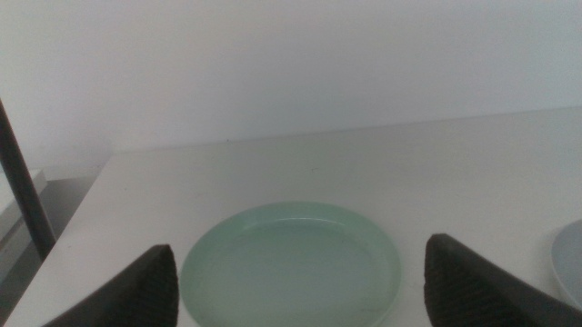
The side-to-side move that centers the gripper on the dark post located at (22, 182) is 0.27 metres left.
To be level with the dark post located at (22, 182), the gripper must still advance 0.27 metres.
